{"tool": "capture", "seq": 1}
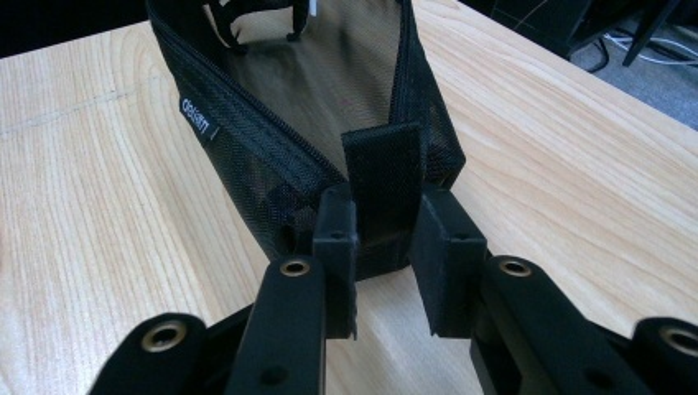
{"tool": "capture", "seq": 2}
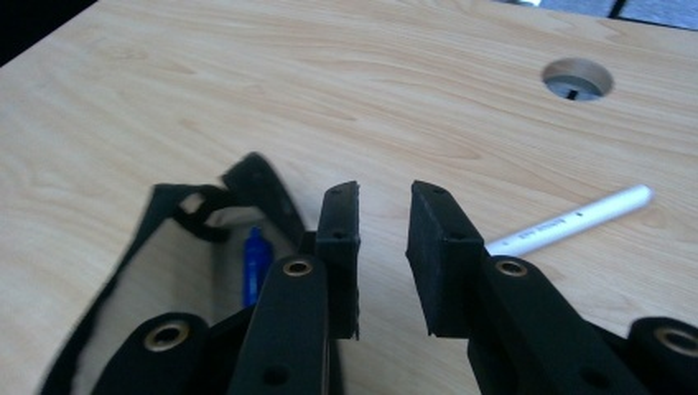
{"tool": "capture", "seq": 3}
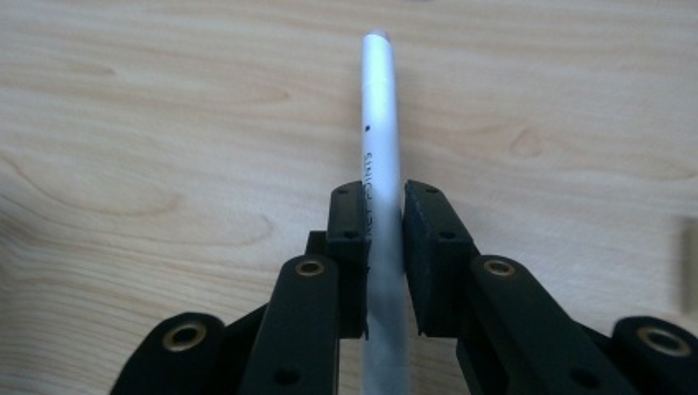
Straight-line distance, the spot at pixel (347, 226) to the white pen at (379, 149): 0.042 meters.
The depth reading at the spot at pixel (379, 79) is 0.134 meters.
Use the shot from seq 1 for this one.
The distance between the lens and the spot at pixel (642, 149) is 0.206 meters.
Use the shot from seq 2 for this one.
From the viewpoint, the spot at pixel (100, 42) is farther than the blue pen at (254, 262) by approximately 0.180 meters.
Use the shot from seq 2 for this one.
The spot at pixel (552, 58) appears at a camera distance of 0.291 meters.
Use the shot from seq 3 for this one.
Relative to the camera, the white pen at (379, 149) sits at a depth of 0.115 meters.
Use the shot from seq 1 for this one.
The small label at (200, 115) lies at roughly 0.123 meters from the camera.
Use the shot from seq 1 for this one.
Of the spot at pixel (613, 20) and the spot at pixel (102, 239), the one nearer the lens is the spot at pixel (102, 239).
